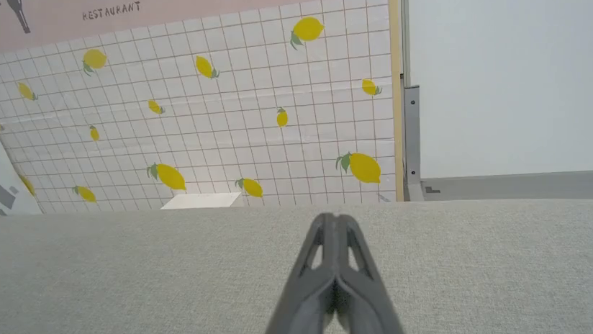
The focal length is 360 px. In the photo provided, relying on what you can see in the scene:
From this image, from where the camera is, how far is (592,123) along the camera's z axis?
904mm

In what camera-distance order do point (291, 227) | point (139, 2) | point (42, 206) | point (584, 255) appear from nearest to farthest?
point (584, 255) < point (291, 227) < point (139, 2) < point (42, 206)

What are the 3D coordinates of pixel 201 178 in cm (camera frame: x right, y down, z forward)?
(-27.6, 3.7, 106.4)

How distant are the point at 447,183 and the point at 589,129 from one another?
0.401m

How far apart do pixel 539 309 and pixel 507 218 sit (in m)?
0.137

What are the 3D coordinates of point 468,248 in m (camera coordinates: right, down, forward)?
(0.162, 0.076, 0.317)

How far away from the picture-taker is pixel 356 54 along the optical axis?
823 mm

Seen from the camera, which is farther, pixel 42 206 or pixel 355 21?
pixel 42 206

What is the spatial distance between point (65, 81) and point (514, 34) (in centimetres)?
120.5

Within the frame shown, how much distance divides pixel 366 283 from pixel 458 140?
1.045m

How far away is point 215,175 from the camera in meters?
1.048

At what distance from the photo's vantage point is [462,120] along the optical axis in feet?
3.239

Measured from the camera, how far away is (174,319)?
29.2 cm

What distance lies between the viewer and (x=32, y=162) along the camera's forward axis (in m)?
1.195

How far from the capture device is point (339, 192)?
97.0 centimetres

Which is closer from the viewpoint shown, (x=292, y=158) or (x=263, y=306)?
(x=263, y=306)

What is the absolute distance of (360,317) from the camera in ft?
0.228

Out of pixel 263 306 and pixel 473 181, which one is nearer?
pixel 263 306

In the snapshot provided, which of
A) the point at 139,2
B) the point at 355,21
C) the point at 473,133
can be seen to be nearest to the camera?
the point at 355,21

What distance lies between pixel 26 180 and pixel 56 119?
30.4 cm

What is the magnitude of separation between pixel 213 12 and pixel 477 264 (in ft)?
2.643

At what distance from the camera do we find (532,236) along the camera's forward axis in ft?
1.057

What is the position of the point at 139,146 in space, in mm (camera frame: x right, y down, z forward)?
(-451, -58, 1070)
